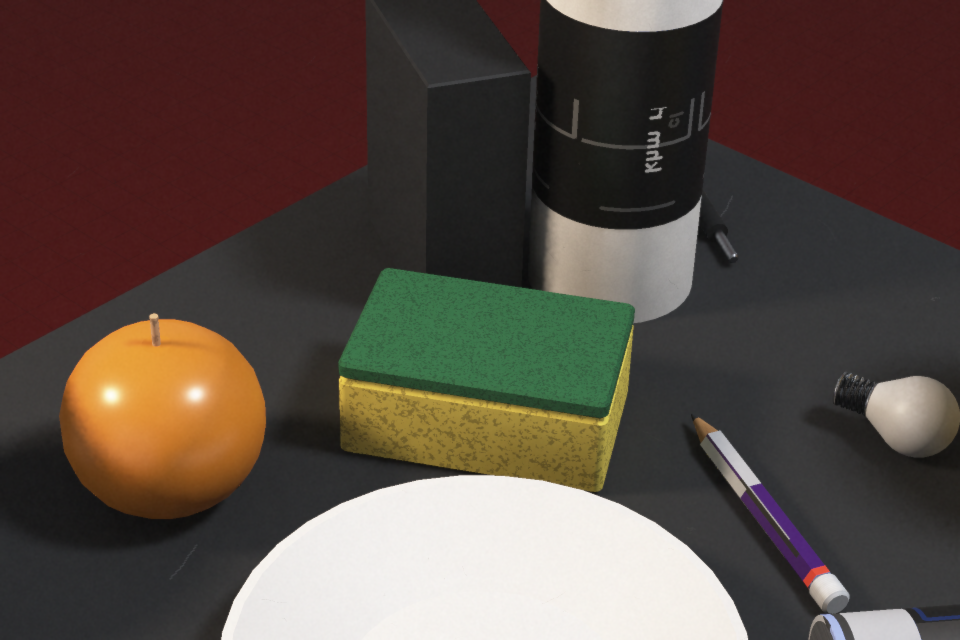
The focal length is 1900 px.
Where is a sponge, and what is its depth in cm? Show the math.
Location: (486, 378)
Edges: (342, 353), (624, 400)
Size in pixels = √((624 − 342)² + (400 − 353)²) = 286 px
Real size ≈ 9.1 cm
Distance = focal length × real size / size in pixels = 1900 × 9.1 / 286 = 60.5 cm
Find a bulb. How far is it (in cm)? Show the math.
Location: (904, 411)
Edges: (893, 448), (897, 379)
Size in pixels = √((897 − 893)² + (448 − 379)²) = 69 px
Real size ≈ 2.2 cm
Distance = focal length × real size / size in pixels = 1900 × 2.2 / 69 = 60.6 cm
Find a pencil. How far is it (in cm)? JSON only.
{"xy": [772, 520], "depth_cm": 57.5}
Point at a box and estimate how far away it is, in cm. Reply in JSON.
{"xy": [446, 139], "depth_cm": 62.5}
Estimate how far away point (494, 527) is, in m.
0.561
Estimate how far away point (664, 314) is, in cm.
67.4
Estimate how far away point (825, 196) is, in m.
0.741
